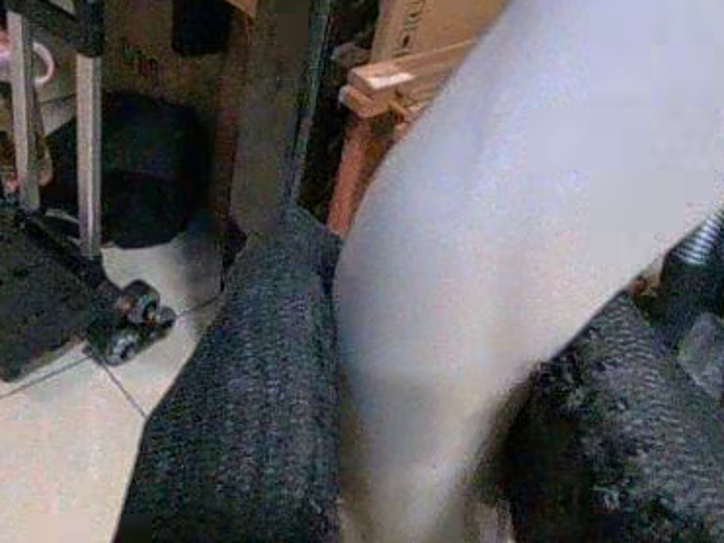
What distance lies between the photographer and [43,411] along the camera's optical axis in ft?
2.878

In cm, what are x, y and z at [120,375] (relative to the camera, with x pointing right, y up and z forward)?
(-28.4, -12.1, 92.9)

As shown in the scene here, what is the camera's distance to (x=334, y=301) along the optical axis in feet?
0.244

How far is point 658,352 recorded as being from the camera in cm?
6.8

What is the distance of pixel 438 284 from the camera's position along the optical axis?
0.065 m

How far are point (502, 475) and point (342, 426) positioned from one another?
0.016m

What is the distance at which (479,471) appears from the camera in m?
0.076

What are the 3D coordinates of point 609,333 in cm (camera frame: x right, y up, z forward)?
(2.1, -0.5, 6.9)

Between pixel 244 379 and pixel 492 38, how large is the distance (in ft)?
0.110

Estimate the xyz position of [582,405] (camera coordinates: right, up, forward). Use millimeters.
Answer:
(18, -11, 65)

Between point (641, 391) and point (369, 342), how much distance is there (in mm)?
23

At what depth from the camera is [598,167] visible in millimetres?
60

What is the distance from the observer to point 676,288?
74.5cm

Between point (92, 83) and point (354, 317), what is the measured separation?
0.801 meters

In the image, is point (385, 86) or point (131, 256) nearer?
point (385, 86)

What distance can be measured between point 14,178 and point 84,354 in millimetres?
284

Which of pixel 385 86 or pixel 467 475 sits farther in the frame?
pixel 385 86

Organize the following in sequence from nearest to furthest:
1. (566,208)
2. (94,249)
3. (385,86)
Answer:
(566,208) → (385,86) → (94,249)

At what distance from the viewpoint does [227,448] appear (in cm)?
6.0

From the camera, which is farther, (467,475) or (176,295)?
(176,295)

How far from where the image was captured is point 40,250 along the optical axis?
3.180 ft

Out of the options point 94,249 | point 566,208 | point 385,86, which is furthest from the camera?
point 94,249
